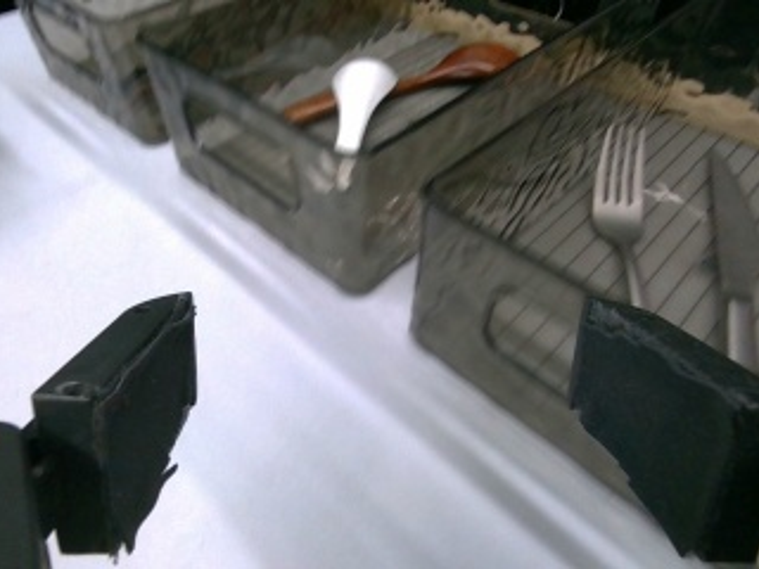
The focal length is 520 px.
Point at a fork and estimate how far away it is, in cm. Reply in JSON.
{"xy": [615, 212], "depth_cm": 25.4}
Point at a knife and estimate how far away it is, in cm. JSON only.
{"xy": [741, 254], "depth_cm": 23.7}
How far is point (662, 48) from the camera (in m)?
0.269
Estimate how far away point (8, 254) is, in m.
0.262
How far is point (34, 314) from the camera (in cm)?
23.5
